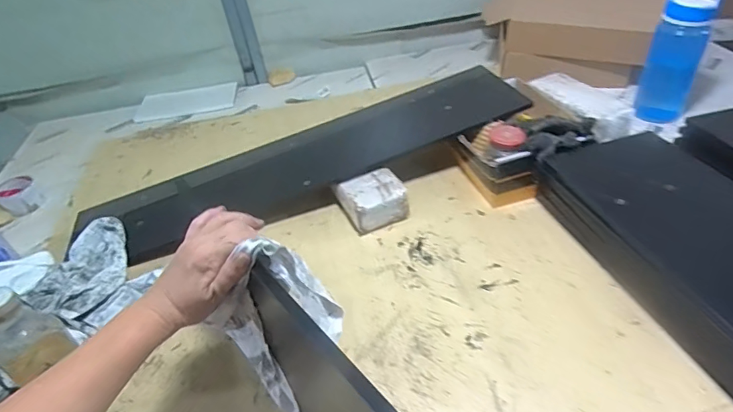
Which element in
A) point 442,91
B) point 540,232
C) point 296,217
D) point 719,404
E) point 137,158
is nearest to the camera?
point 719,404

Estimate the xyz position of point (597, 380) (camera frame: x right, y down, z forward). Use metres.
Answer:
(0.297, 0.224, 0.570)

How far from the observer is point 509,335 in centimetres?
64.0

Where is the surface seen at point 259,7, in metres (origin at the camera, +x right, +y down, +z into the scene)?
(-0.314, -0.585, 1.312)

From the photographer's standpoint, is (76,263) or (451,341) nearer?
(451,341)

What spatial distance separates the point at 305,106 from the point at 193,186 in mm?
433

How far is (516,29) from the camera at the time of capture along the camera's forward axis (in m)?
1.203

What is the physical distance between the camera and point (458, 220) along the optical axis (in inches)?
33.07

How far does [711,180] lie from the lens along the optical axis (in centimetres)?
64.9

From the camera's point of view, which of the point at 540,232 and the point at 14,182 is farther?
the point at 14,182

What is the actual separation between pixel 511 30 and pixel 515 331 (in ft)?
2.894

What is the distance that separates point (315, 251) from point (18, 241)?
0.753m

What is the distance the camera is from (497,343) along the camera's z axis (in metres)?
0.632

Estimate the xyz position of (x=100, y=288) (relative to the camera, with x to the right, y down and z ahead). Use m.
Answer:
(-0.442, 0.137, 0.748)

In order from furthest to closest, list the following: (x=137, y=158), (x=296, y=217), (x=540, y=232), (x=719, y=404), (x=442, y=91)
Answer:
(x=137, y=158) > (x=442, y=91) > (x=296, y=217) > (x=540, y=232) > (x=719, y=404)

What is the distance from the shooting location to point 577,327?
24.91 inches

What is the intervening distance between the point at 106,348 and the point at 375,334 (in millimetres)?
365

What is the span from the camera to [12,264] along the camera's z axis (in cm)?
86.6

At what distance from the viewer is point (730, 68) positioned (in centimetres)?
125.6

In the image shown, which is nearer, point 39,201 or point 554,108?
point 554,108

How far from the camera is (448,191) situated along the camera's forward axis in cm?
90.4

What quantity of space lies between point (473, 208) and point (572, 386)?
0.373 m

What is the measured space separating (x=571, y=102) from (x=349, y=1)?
0.873 m
